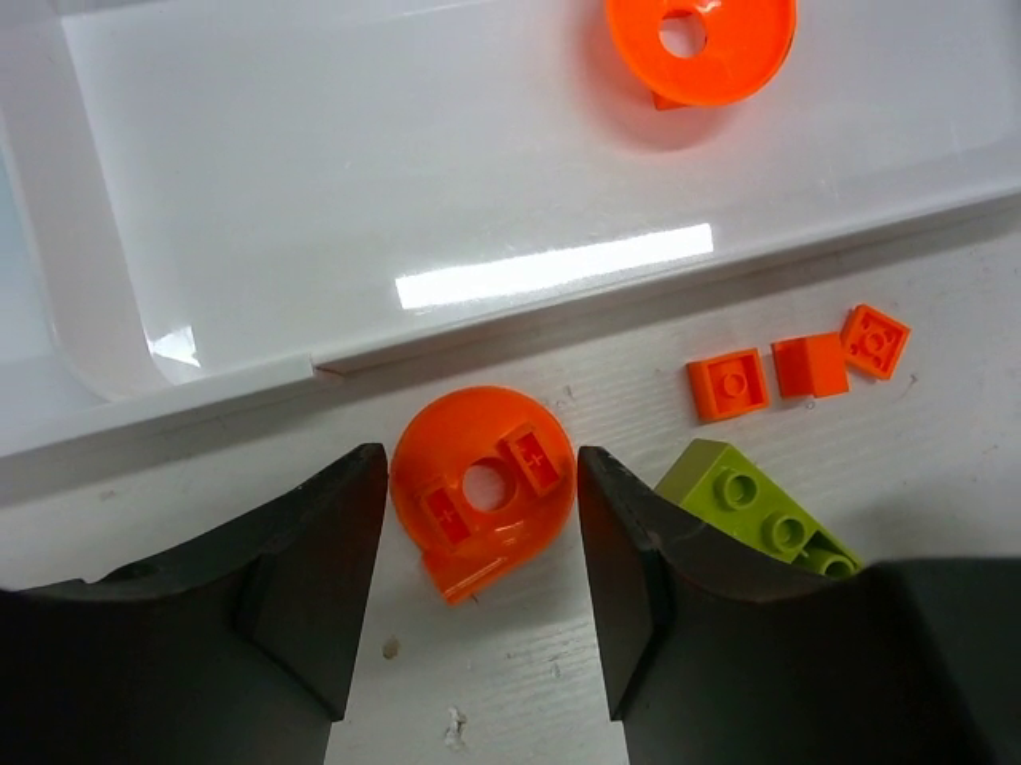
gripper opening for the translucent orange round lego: 45 mm
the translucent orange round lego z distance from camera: 153 mm
